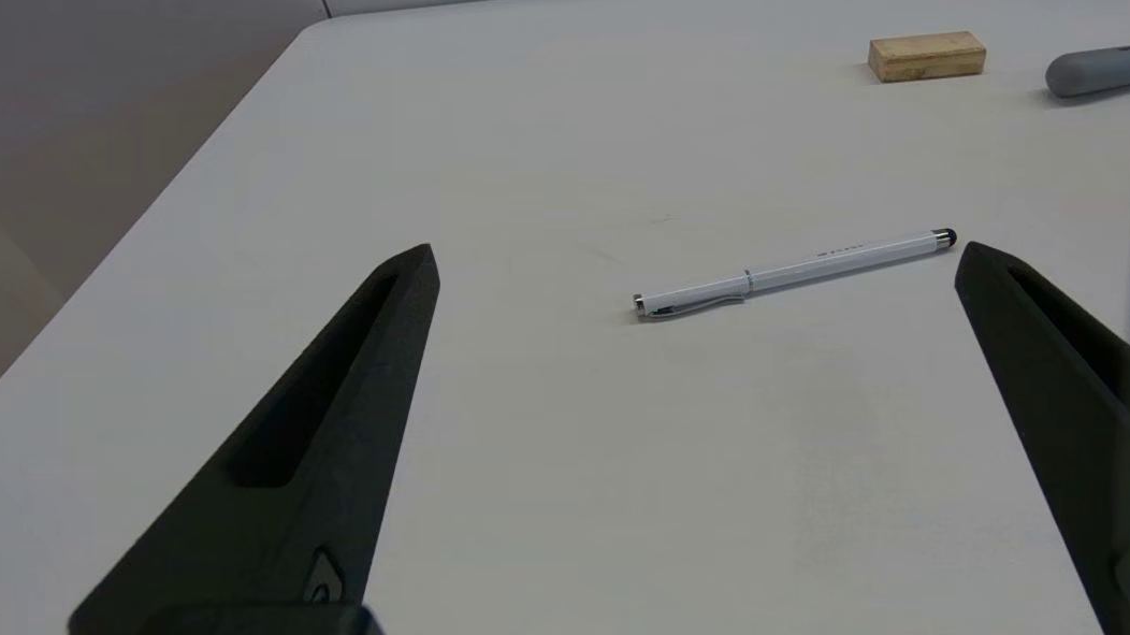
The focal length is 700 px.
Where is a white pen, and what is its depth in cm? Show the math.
Pixel: (858, 257)
Edges: (636, 310), (956, 235)
Apparent size = √((956 − 636)² + (310 − 235)²) = 329 px
Real size ≈ 14.0 cm
Distance from the camera = focal length × real size / apparent size = 700 × 14.0 / 329 = 29.8 cm
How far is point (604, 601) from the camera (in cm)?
19.5
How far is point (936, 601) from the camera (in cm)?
18.6
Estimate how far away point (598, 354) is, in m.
0.268
